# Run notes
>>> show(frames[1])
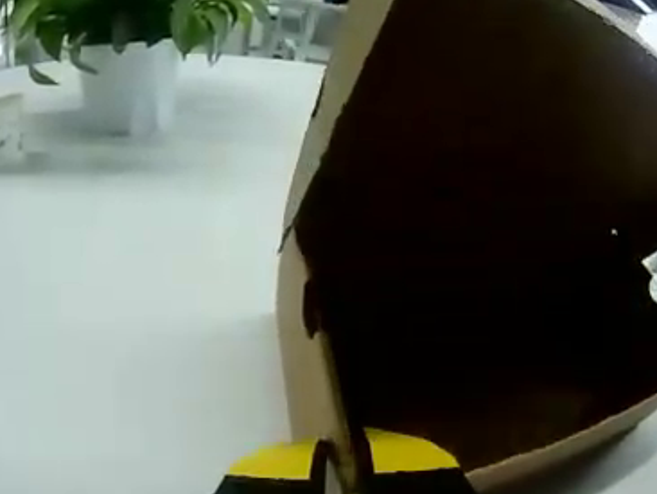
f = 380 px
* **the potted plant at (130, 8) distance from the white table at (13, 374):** 362 mm.
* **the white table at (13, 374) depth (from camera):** 168 mm.
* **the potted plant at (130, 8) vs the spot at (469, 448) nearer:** The spot at (469, 448).
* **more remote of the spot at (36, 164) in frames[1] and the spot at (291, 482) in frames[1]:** The spot at (36, 164) in frames[1].
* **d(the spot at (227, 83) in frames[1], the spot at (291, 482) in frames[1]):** 731 mm.
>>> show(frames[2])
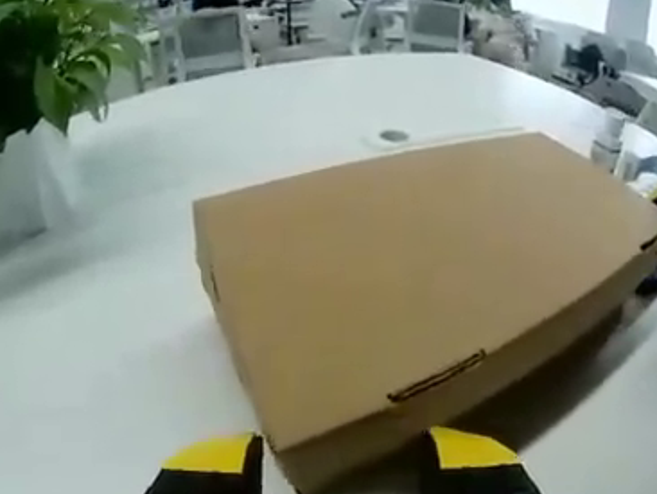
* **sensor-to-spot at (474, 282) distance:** 153 mm.
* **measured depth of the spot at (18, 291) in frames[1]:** 218 mm.
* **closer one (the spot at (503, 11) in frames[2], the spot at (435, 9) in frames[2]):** The spot at (435, 9) in frames[2].
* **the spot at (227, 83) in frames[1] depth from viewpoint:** 677 mm.
